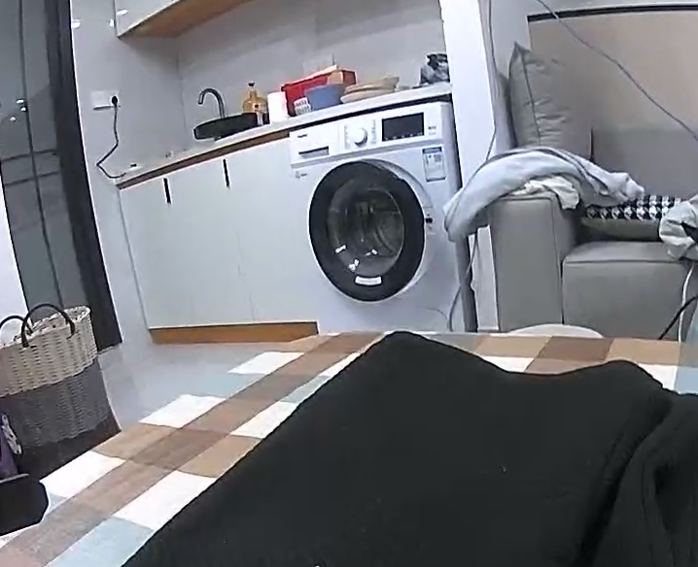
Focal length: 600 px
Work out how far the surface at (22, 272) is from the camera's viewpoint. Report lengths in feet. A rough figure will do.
9 feet
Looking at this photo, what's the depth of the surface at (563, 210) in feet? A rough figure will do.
6 feet
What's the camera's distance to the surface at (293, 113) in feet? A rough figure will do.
9 feet
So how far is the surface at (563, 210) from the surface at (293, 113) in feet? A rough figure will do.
4 feet
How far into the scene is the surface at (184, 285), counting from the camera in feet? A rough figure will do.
10 feet
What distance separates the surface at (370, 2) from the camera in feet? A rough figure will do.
9 feet
